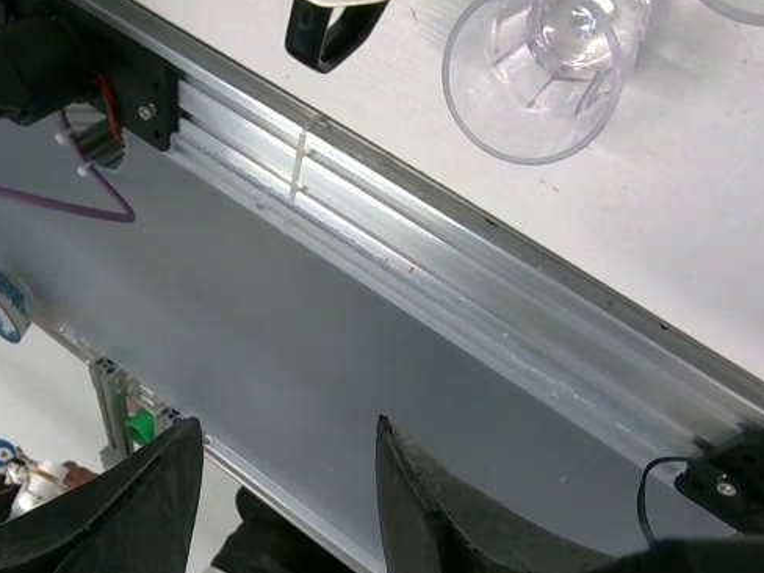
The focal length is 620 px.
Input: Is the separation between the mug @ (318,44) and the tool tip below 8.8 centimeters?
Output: no
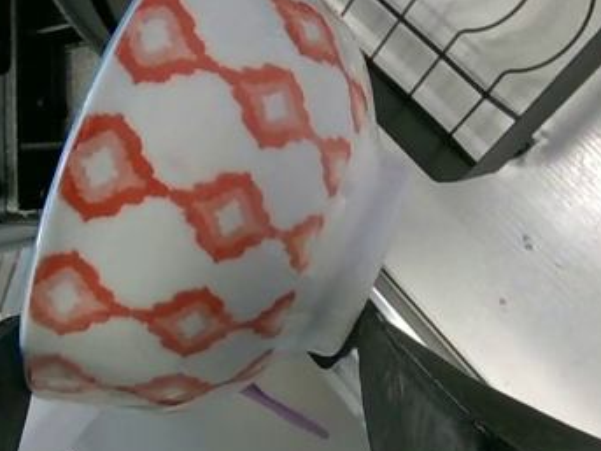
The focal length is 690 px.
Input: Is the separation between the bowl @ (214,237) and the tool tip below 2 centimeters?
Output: no
